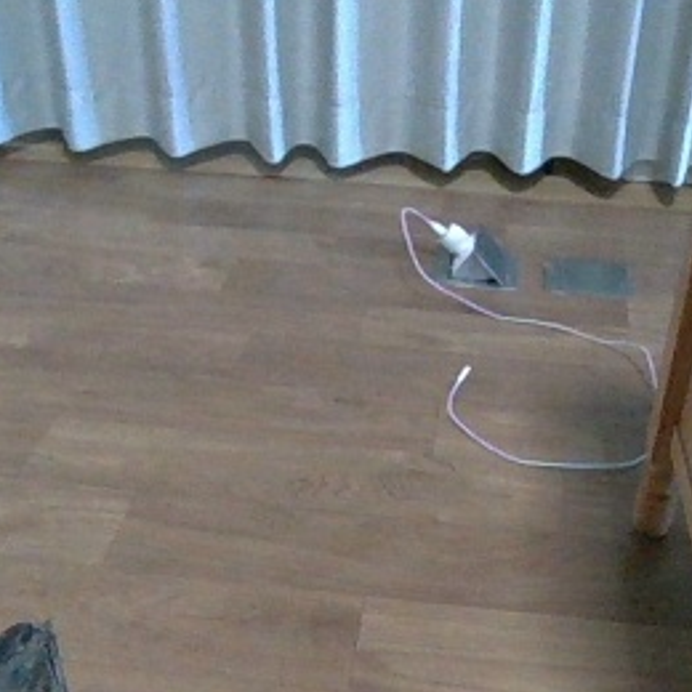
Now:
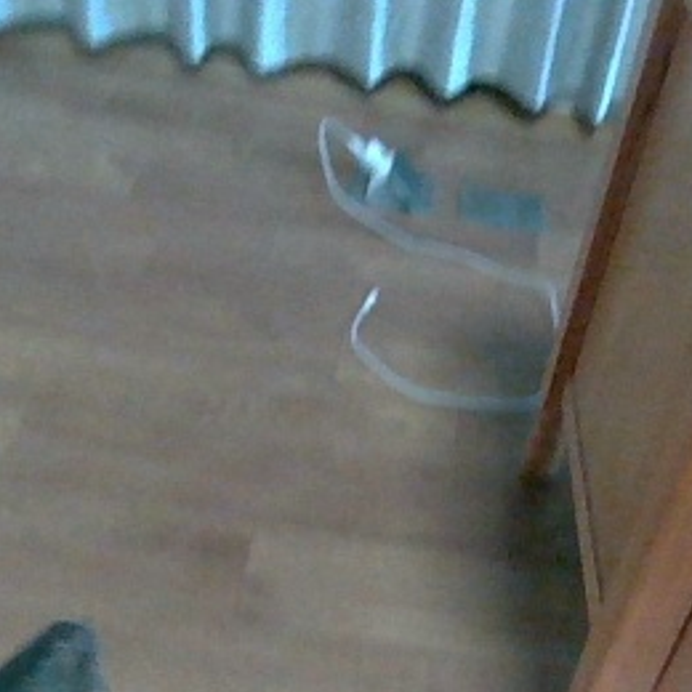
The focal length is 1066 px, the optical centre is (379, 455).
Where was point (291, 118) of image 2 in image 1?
[372, 209]
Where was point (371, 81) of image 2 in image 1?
[448, 168]
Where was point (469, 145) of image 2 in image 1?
[550, 219]
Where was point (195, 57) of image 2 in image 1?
[275, 160]
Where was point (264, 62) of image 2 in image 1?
[342, 159]
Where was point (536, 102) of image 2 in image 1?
[612, 175]
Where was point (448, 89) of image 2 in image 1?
[524, 170]
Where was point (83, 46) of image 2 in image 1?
[170, 160]
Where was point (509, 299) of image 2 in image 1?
[604, 363]
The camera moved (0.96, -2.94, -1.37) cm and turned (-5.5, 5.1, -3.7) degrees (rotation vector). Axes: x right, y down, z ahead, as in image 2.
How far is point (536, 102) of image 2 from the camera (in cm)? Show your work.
Match in image 1: (612, 175)
Lens distortion: small
With the camera's turn undone = (612, 175) rotated by (5.5, -5.1, 3.7) degrees = (541, 81)
Disparity in y = 81 − 102 = -21 px
Pixels from centre = 81 − 455 = -374 px
Depth = (focal length × move down − pixels from centre × move ahead) / disparity = (1066 × (-2.94) − (-374) × (-1.37)) / (-21) = (-3134.04 − 512.38) / (-21) = -3646.42 / (-21) = 173.6 cm
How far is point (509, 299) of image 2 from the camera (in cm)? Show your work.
Match in image 1: (604, 363)
Lens distortion: small
With the camera's turn undone = (604, 363) rotated by (5.5, -5.1, 3.7) degrees = (517, 273)
Disparity in y = 273 − 299 = -26 px
Pixels from centre = 273 − 455 = -182 px
Depth = (focal length × move down − pixels from centre × move ahead) / disparity = (1066 × (-2.94) − (-182) × (-1.37)) / (-26) = (-3134.04 − 249.34) / (-26) = -3383.38 / (-26) = 130.1 cm
